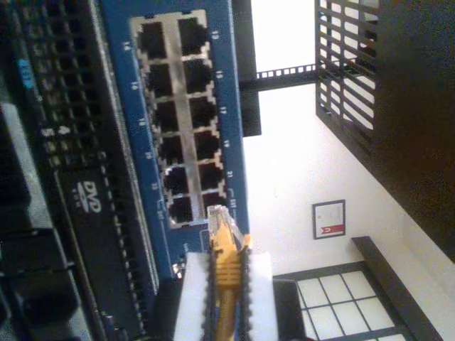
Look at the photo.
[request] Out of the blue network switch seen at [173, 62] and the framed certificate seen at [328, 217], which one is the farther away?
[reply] The framed certificate.
